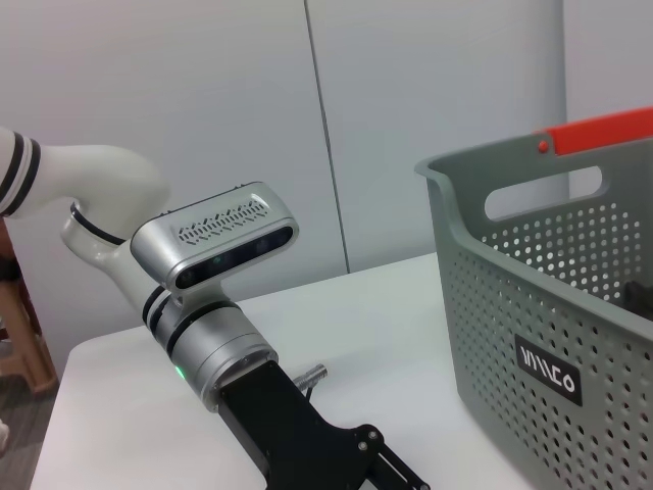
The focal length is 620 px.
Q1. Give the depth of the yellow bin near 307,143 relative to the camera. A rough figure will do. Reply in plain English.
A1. I don't see any yellow bin in this image.

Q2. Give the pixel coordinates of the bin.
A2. 551,307

